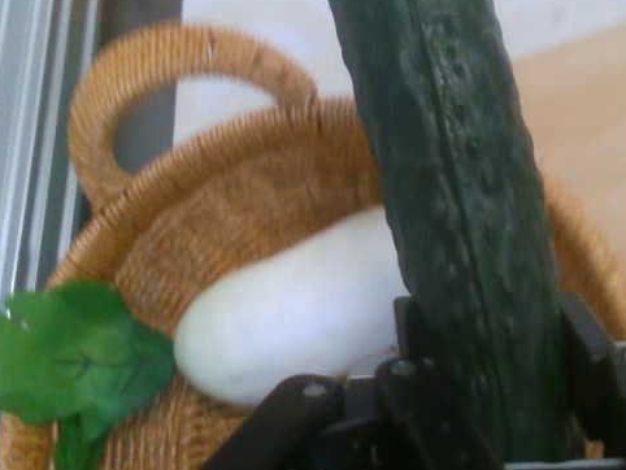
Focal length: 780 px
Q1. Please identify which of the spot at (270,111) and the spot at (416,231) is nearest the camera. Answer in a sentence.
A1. Between the spot at (270,111) and the spot at (416,231), the one closer to the camera is the spot at (416,231).

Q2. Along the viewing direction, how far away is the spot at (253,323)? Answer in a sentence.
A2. The camera depth at the spot at (253,323) is 30.6 cm.

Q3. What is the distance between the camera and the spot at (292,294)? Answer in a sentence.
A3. Relative to the camera, the spot at (292,294) sits at a depth of 30.5 cm.

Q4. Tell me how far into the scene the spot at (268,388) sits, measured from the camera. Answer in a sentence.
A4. The spot at (268,388) has a depth from the camera of 31.4 cm.

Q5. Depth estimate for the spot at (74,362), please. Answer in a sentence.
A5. Measured from the camera, the spot at (74,362) is 33.6 cm away.

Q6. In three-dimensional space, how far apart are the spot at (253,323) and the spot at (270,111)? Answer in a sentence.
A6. Measured point to point, the spot at (253,323) and the spot at (270,111) are 8.4 cm apart.

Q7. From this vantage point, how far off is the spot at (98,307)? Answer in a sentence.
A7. Relative to the camera, the spot at (98,307) sits at a depth of 34.3 cm.

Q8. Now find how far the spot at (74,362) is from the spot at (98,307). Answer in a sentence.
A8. The spot at (98,307) and the spot at (74,362) are 2.5 cm apart.

